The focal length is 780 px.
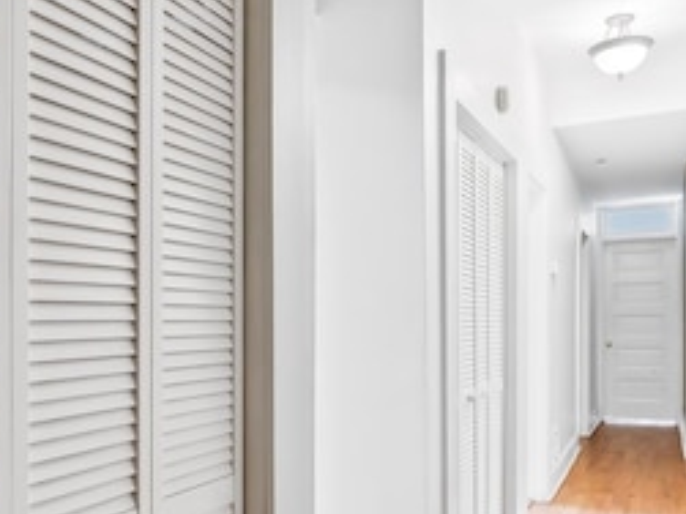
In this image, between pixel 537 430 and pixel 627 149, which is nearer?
pixel 537 430

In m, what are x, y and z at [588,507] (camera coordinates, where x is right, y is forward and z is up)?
(1.57, 5.05, -1.63)

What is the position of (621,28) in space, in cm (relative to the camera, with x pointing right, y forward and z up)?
(154, 488, 124)

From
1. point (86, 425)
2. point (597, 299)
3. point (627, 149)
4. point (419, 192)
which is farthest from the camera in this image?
point (597, 299)

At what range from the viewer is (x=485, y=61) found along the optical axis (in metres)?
3.78

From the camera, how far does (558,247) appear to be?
21.1 ft

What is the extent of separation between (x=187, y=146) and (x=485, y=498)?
287cm

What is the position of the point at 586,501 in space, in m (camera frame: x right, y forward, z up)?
(1.60, 5.21, -1.65)

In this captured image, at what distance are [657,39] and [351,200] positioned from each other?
3069mm

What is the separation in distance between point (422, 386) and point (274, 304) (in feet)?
4.12

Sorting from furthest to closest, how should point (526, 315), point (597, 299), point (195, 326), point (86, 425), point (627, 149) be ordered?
point (597, 299), point (627, 149), point (526, 315), point (195, 326), point (86, 425)

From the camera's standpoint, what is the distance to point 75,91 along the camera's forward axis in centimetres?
114

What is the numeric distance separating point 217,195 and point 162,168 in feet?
0.57

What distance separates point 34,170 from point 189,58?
18.5 inches

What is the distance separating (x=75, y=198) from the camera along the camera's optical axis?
1.13 meters

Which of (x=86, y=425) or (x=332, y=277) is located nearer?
(x=86, y=425)

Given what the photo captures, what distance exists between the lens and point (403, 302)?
107 inches

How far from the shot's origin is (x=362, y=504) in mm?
2703

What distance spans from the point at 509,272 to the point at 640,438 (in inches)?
190

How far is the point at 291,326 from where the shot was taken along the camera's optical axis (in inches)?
63.4

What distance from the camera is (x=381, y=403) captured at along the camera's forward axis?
2.72m

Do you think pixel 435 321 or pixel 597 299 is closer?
pixel 435 321

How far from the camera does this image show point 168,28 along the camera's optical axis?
1382mm
